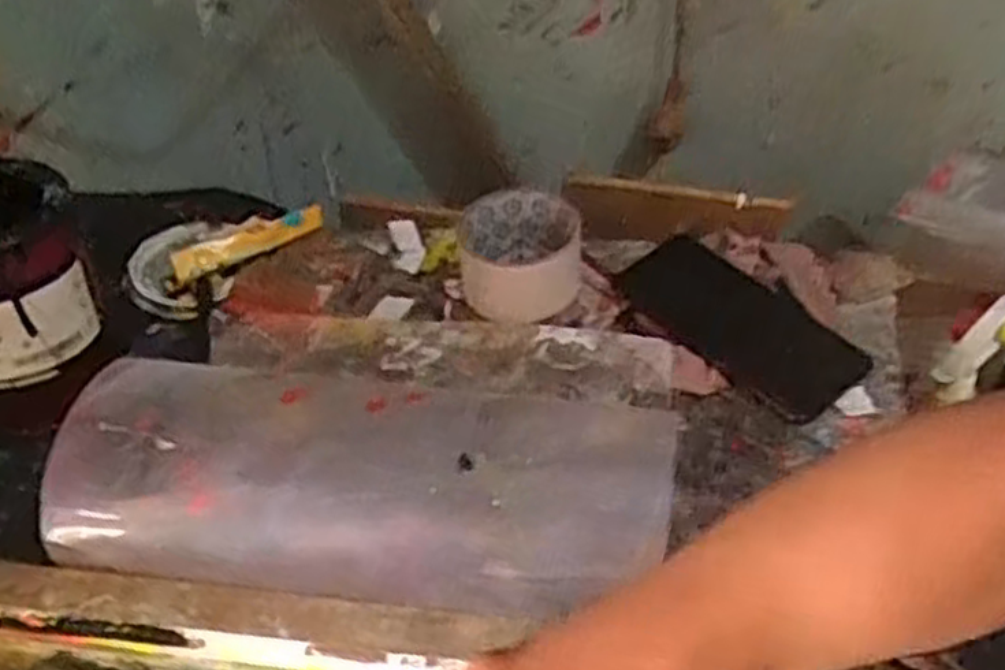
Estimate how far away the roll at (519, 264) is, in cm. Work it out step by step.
Endpoints: (519, 188), (519, 325)
Actual span ≈ 9.2 cm
Span in pixels = 325 - 188 = 137 px
Focal length ≈ 990 px
Depth = focal length × actual span / span in pixels = 990 × 9.2 / 137 = 66.5 cm
